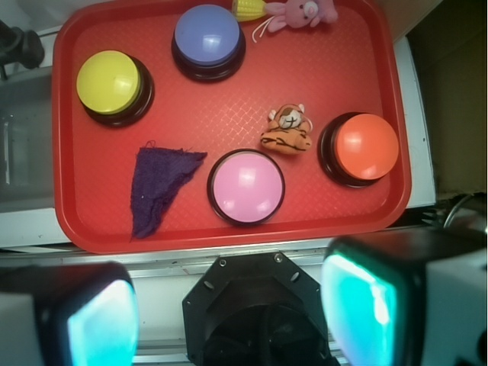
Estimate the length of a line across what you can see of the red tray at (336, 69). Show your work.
True size ≈ 41.0 cm
Edge pixels: (53, 130), (401, 111)
Size in the image = √((401 − 53)² + (130 − 111)²) = 349 px
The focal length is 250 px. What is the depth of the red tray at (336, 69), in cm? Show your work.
Depth = focal length × true size ÷ size in the image = 250 × 41.0 ÷ 349 = 29.4 cm
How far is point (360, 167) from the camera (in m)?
0.259
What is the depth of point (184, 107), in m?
0.293
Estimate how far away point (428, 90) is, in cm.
30.3
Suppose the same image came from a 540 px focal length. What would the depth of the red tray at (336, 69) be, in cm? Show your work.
Depth = focal length × true size ÷ size in the image = 540 × 41.0 ÷ 349 = 63.4 cm
